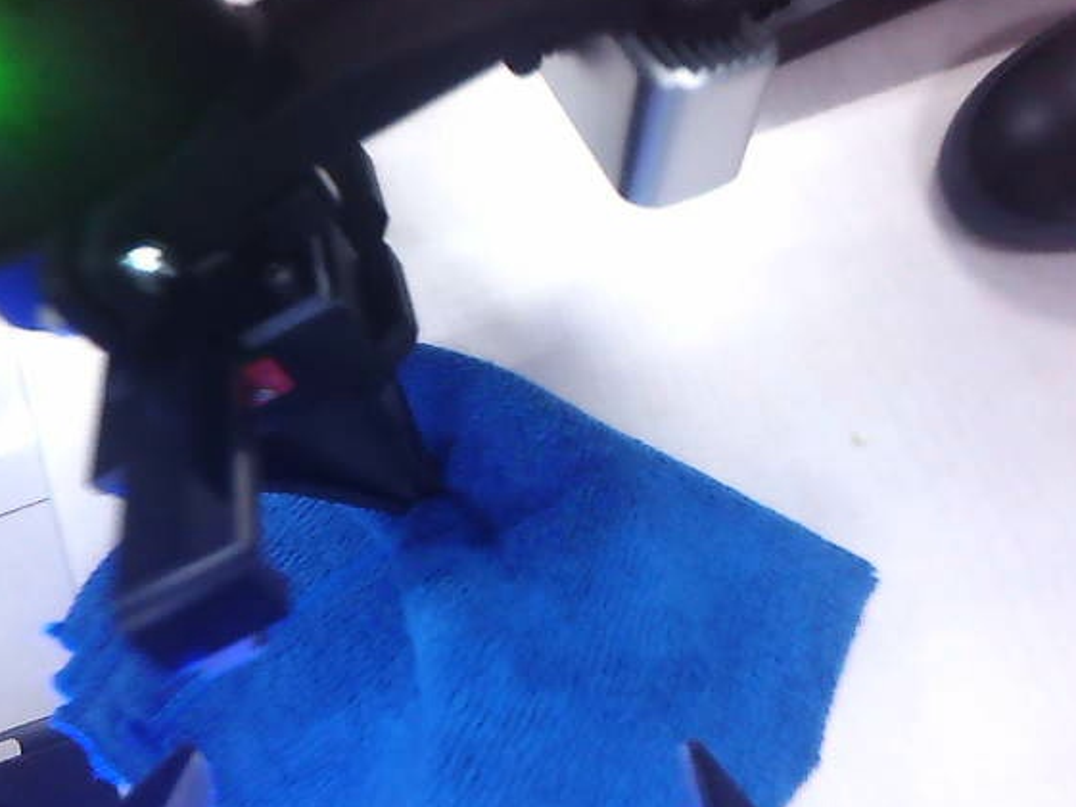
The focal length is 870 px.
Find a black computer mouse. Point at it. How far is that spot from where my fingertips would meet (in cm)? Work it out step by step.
Where the fingertips would meet: at (443, 752), depth ≈ 9.6 cm
Black computer mouse: at (1050, 131), depth ≈ 21.0 cm
Forward = object depth - fingertip depth = 21.0 - 9.6 = 11.4 cm
Right of the fingertips ≈ 13.5 cm
Down from the fingertips ≈ -10.5 cm
Total distance = sqrt(forward^2 + right^2 + down^2) = sqrt(11.4^2 + 13.5^2 + (-10.5)^2) = 20.6 cm
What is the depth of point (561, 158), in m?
0.246
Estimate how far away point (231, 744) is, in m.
0.198
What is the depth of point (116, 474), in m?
0.101
